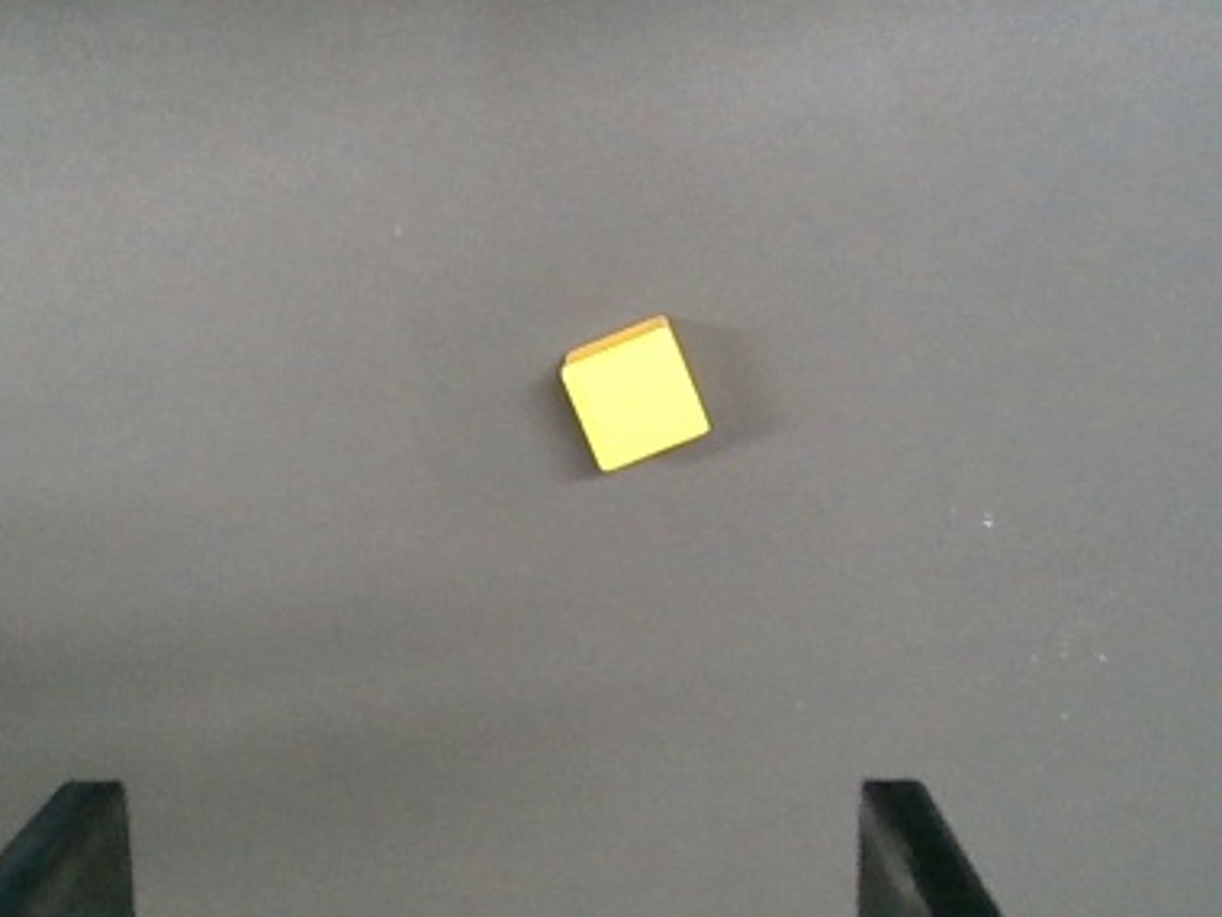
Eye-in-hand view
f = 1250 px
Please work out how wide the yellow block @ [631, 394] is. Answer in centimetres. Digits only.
4.9
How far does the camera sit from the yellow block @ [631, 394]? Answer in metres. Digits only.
0.539
